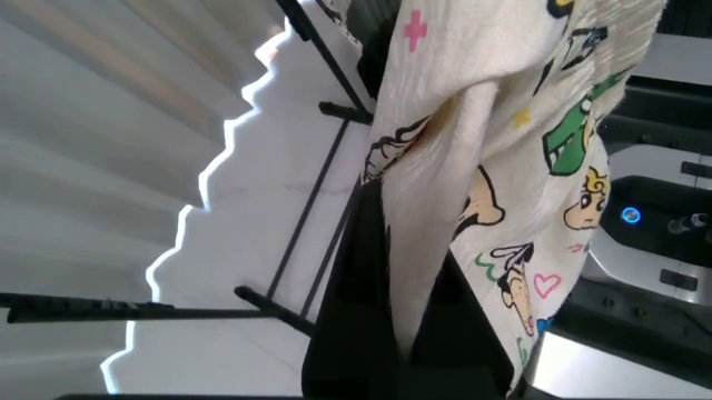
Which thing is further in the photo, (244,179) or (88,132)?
(244,179)

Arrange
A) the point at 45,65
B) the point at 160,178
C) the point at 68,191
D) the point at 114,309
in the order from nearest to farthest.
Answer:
the point at 114,309 → the point at 45,65 → the point at 68,191 → the point at 160,178

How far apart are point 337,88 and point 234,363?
3.381 feet

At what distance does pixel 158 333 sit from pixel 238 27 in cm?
117.8

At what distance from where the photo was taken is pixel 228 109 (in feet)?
4.713

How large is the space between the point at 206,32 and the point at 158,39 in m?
0.180

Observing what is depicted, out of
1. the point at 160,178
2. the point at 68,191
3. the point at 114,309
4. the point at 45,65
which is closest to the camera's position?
the point at 114,309

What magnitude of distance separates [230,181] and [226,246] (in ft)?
0.839

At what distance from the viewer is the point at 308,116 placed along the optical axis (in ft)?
4.497

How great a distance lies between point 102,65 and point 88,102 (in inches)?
4.50

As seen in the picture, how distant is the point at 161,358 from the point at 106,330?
0.232m

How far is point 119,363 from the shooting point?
4.346 ft

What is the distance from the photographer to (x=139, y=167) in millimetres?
1201

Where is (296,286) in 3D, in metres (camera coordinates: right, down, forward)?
(-0.189, 0.272, 1.177)

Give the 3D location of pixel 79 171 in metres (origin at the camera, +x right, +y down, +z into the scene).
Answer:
(-0.808, -0.092, 1.048)

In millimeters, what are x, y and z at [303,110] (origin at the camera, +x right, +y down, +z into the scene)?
(-198, -355, 1389)

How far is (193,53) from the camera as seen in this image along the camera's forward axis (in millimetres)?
1224

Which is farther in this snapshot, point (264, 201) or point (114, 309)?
point (264, 201)

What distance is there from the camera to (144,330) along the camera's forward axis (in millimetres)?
1332

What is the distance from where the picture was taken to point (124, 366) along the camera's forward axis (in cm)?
131.5

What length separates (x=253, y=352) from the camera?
1157 millimetres

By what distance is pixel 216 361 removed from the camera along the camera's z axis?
3.915ft

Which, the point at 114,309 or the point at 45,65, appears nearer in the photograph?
the point at 114,309
